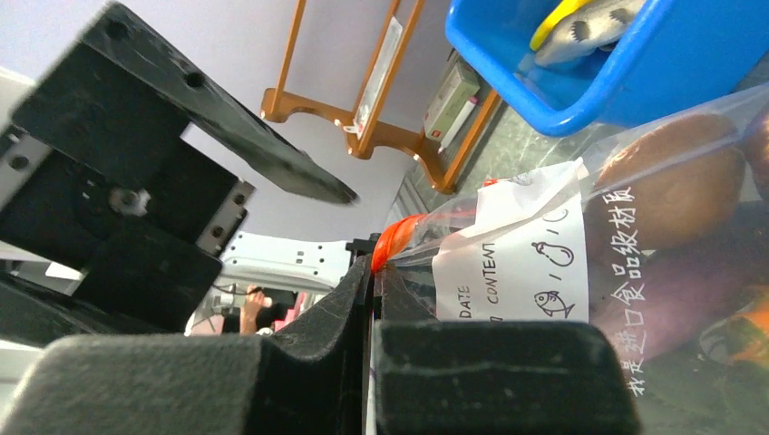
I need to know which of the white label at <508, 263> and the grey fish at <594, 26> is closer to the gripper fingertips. The white label.
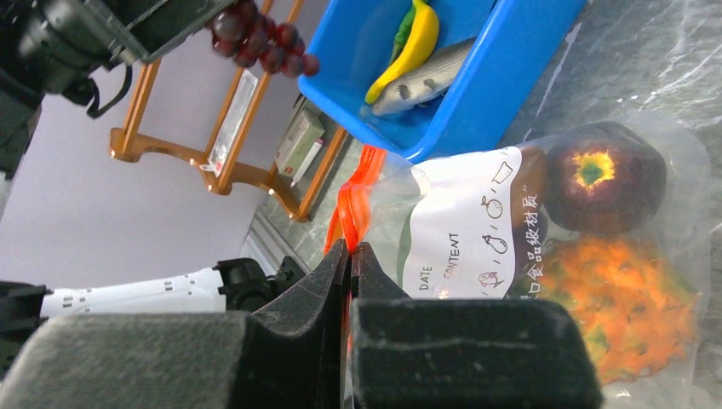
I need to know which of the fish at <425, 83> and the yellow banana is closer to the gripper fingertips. The fish.
